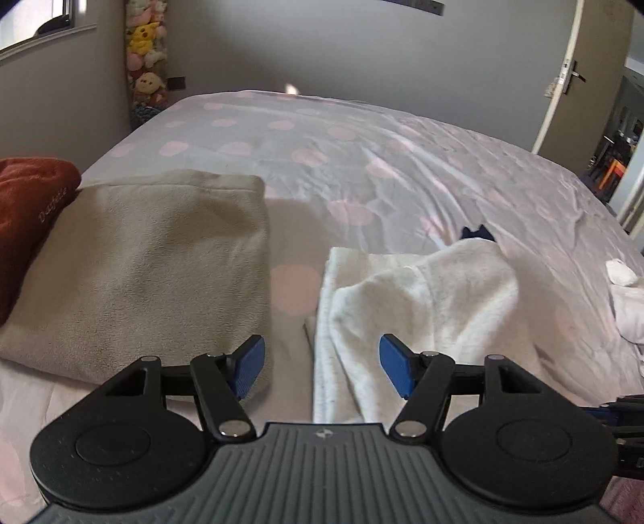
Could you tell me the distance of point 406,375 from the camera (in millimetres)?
100

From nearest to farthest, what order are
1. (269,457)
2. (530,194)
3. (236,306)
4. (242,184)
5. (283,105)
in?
(269,457) < (236,306) < (242,184) < (530,194) < (283,105)

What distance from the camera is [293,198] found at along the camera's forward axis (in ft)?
1.498

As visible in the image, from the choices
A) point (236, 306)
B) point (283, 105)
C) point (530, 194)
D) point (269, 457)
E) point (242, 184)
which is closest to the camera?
point (269, 457)

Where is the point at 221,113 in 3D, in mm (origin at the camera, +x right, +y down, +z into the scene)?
(-279, -426, 713)

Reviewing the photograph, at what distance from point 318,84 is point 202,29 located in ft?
2.607

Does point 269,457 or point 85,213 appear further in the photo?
point 85,213

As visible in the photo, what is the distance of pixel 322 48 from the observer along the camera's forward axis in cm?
135.6

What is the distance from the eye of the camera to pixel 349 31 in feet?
4.181

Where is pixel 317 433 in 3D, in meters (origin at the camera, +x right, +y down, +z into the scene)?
(-0.001, 0.036, 0.059)

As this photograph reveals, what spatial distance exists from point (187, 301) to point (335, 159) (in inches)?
16.77

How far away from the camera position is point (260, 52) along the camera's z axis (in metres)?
1.367

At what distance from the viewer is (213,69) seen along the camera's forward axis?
4.674 ft

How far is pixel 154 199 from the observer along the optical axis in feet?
0.987

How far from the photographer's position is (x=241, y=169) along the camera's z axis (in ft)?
1.631

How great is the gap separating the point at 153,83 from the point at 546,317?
1.975 metres

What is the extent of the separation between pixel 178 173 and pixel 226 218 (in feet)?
0.405

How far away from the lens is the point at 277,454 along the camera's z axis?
52 mm

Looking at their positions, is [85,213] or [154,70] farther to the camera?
[154,70]

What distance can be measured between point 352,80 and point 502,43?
980 millimetres

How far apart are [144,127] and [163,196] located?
54.2 centimetres

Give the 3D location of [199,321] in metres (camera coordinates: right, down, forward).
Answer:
(-0.105, 0.045, 0.239)

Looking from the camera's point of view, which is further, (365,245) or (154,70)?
(154,70)
